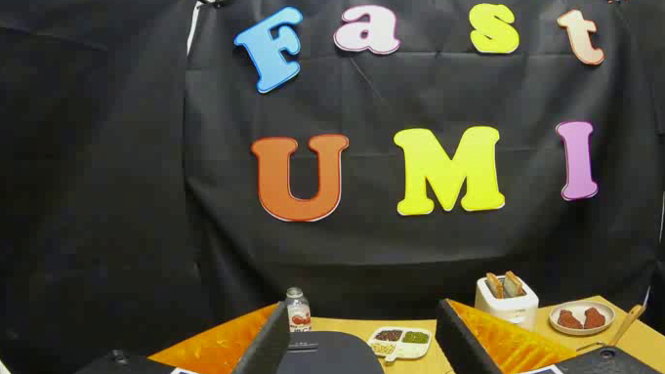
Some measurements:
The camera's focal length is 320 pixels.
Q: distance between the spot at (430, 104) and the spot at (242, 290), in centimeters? Just about 96.8 cm.
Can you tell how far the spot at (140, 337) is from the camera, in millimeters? Close to 755 mm.
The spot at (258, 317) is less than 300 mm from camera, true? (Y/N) Y
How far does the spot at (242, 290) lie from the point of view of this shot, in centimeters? The depth is 103.9 cm.
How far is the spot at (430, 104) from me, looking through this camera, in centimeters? Maybe 91.6 cm.
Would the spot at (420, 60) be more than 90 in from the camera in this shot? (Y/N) N
